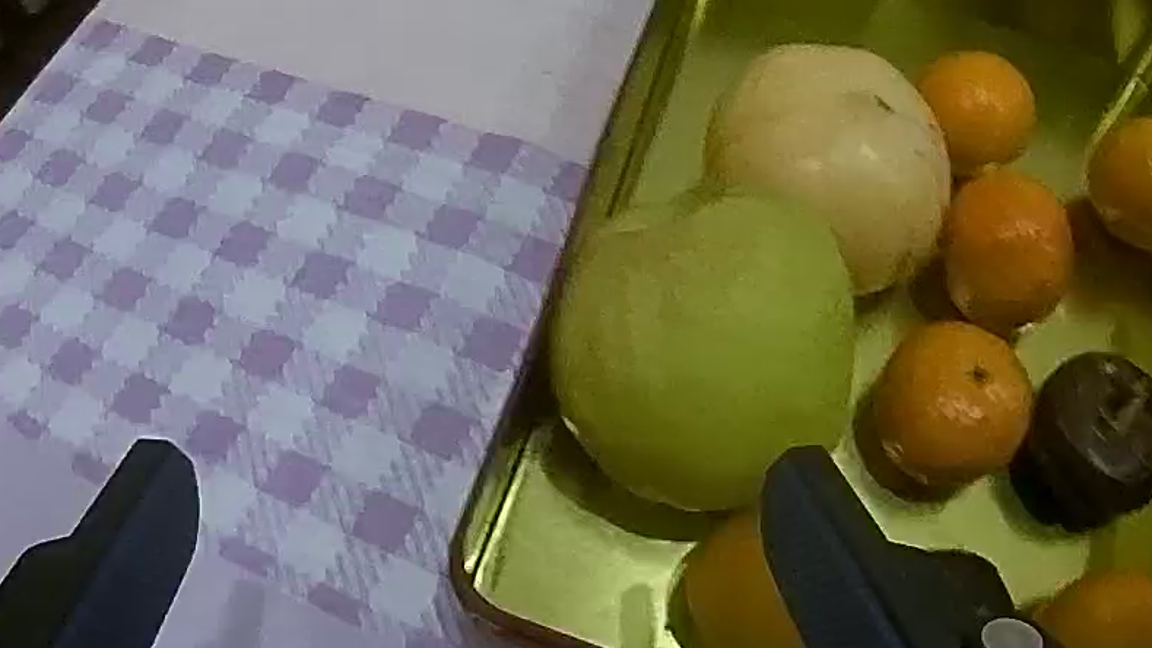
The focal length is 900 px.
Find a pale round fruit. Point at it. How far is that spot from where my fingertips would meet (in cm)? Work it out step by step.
Where the fingertips would meet: pixel (472, 445), depth ≈ 13.1 cm
Pale round fruit: pixel (703, 321), depth ≈ 15.7 cm
Forward = object depth - fingertip depth = 15.7 - 13.1 = 2.6 cm
Right of the fingertips ≈ 4.1 cm
Down from the fingertips ≈ -1.5 cm
Total distance = √(forward² + right² + down²) = √(2.6² + 4.1² + (-1.5)²) = 5.1 cm
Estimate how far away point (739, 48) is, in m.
0.274
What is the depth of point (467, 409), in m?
0.219
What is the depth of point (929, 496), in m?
0.194
